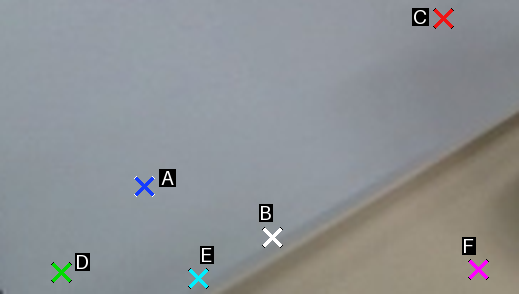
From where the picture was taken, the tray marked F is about 27.3 centimetres away.
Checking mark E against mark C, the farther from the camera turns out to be mark C.
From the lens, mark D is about 22.8 centimetres away.
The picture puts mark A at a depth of 26.6 centimetres.
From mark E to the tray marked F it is 12.2 centimetres.
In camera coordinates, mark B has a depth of 26.3 centimetres.
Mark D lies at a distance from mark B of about 8.7 centimetres.
